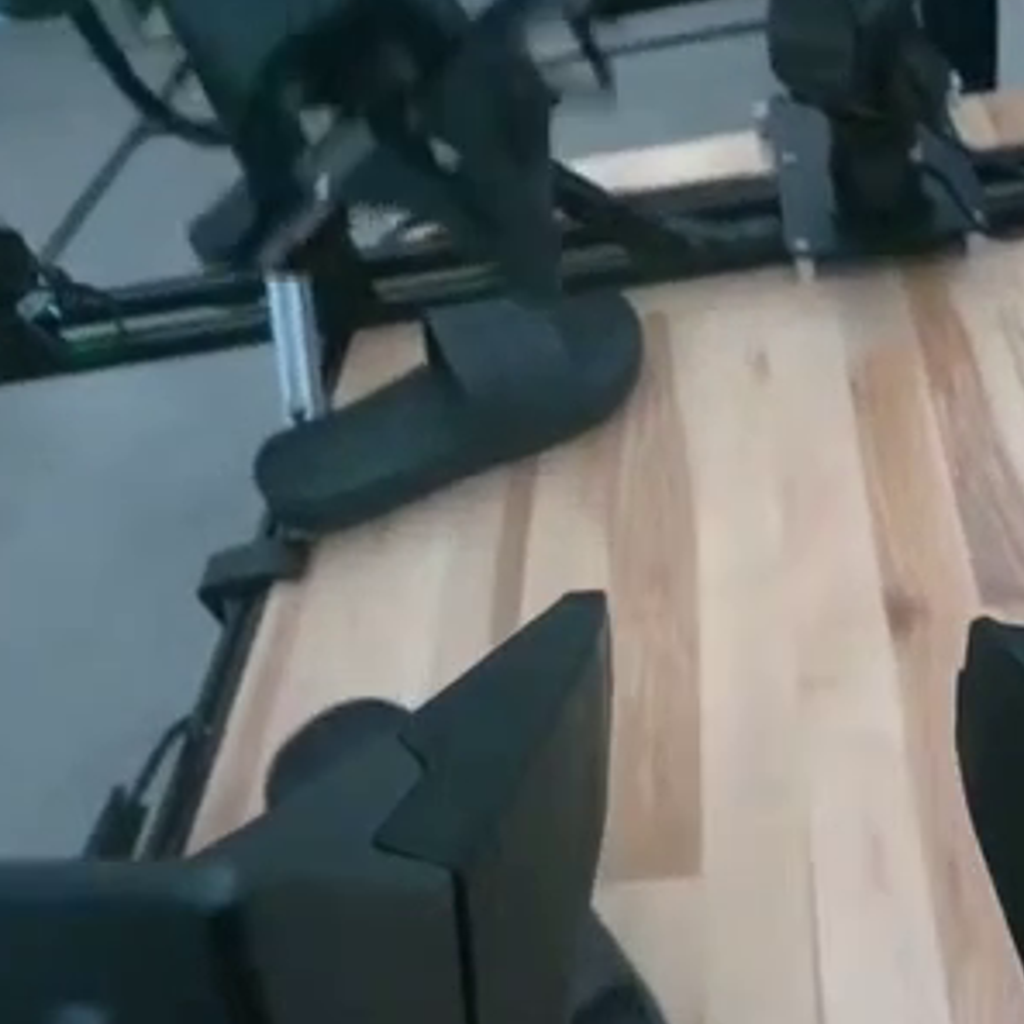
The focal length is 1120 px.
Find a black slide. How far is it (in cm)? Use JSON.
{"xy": [529, 370], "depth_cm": 62.4}
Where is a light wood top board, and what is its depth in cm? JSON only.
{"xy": [915, 449], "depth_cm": 59.3}
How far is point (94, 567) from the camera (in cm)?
188.2
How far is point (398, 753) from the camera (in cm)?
7.1
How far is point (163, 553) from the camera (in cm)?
187.3
